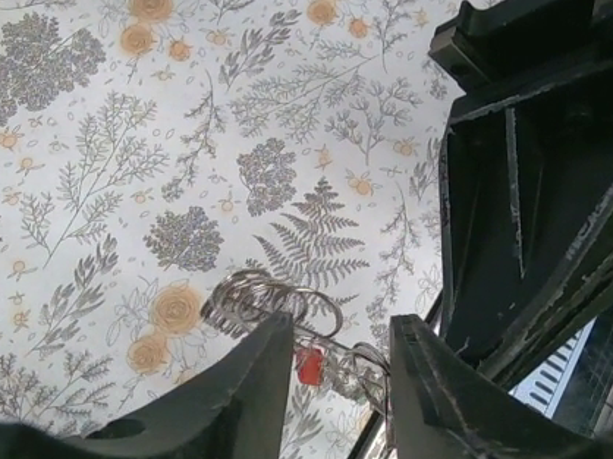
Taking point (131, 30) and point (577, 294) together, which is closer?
point (577, 294)

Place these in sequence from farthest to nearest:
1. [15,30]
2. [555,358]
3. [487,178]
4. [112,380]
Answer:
1. [15,30]
2. [555,358]
3. [112,380]
4. [487,178]

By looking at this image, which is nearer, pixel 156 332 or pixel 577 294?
pixel 577 294

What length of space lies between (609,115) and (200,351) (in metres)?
0.383

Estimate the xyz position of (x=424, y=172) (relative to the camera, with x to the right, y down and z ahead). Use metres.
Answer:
(0.111, -0.053, 0.530)

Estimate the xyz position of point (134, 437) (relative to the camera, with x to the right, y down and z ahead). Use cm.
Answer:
(-2.0, 2.5, 6.8)

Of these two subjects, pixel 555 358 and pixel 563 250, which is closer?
pixel 563 250

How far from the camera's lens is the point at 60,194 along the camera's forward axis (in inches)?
19.19

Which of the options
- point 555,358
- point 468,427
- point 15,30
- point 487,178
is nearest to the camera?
point 468,427

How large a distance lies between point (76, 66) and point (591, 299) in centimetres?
49.9

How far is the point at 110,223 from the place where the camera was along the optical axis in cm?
48.5

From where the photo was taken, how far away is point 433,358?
0.104 meters

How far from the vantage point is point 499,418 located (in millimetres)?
76

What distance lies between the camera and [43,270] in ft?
1.536

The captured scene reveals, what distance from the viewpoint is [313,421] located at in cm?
45.5

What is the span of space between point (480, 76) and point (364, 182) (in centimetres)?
35.9

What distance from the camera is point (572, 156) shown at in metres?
0.144

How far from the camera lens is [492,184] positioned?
164 millimetres

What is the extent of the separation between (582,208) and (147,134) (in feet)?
1.428

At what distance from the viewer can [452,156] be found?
0.165m

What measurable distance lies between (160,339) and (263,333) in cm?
36.1

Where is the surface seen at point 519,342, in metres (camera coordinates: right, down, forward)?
(0.052, 0.028, 0.135)

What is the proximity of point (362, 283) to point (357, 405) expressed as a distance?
0.103 m
